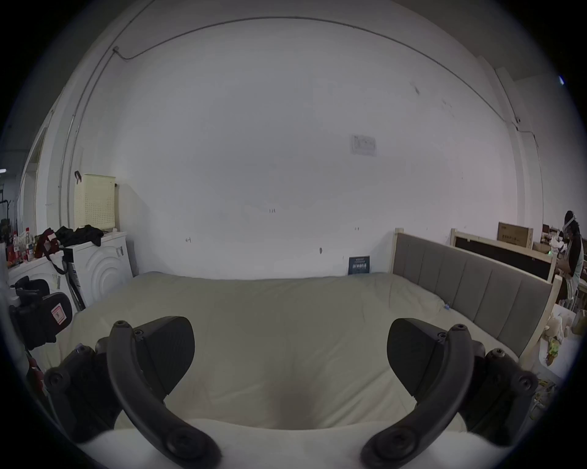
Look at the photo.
Query: What's the z-distance of the spot at pixel (234, 140) from the camera? Answer in m. Roughly is fine.
Result: It's roughly 1.06m from the lens.
Query: depth from camera for the spot at pixel (285, 107)
Answer in m. Roughly is fine.
Result: Around 1.04m.
Query: Looking at this photo, what's the depth of the spot at pixel (199, 184)? Answer in m. Roughly is fine.
Result: I'd say 1.08m.
Query: How far is the spot at pixel (162, 227) from where the picture was taken? Answer in m. Roughly is fine.
Result: Somewhere near 1.10m.
Query: Distance of the spot at pixel (310, 369) from the lens? Answer in m. Roughly is fine.
Result: Approximately 0.43m.
Query: Let me check the distance from the spot at pixel (285, 107) to the spot at pixel (199, 184). Answer in m. Roughly is fine.
Result: Around 0.83m, point to point.
